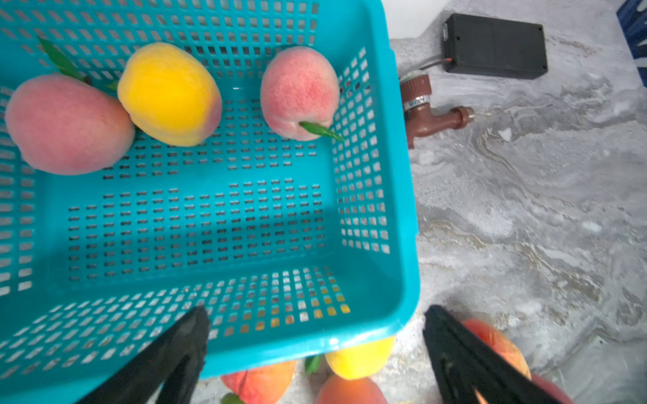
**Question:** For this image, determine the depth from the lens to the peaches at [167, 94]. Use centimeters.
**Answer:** Depth: 17.3 centimeters.

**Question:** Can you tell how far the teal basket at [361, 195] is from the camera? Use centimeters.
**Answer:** Maybe 21.4 centimeters.

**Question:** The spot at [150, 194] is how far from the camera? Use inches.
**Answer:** I'd estimate 9.1 inches.

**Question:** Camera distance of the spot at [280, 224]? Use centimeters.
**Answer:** The spot at [280, 224] sits about 25.2 centimeters away.

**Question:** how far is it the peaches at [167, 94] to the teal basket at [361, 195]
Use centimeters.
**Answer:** Just about 17.6 centimeters.

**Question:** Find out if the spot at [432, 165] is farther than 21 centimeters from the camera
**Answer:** yep

